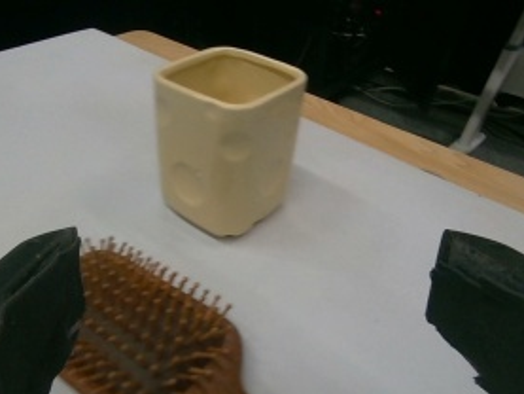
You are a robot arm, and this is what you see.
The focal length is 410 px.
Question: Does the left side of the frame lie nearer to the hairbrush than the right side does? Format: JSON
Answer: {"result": "yes"}

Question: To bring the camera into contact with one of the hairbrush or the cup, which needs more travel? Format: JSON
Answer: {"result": "the cup"}

